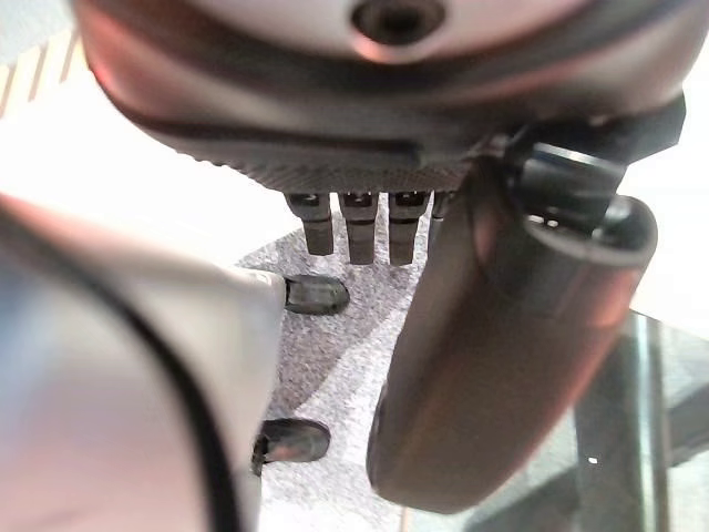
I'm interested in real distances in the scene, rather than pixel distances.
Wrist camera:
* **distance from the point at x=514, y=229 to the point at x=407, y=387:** 4.2 cm
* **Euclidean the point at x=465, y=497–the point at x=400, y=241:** 10.5 cm
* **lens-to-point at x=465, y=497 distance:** 8.3 cm
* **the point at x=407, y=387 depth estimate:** 7.4 cm
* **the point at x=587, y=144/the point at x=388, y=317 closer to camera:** The point at x=587, y=144
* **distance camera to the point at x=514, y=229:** 5.0 cm
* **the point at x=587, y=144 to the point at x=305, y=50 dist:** 4.3 cm
